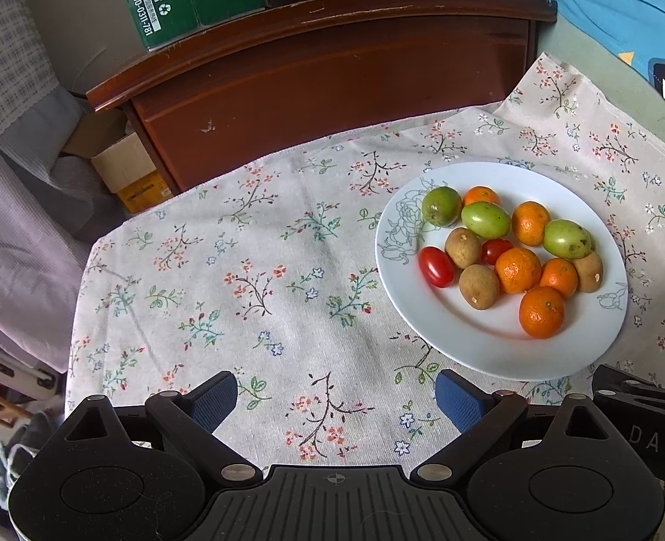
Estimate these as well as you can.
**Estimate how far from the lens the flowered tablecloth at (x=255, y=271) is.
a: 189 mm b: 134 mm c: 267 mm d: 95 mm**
c

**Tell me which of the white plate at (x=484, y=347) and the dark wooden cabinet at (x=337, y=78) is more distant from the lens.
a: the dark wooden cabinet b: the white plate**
a

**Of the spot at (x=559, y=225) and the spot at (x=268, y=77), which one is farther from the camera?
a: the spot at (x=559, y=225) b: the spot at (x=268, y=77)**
b

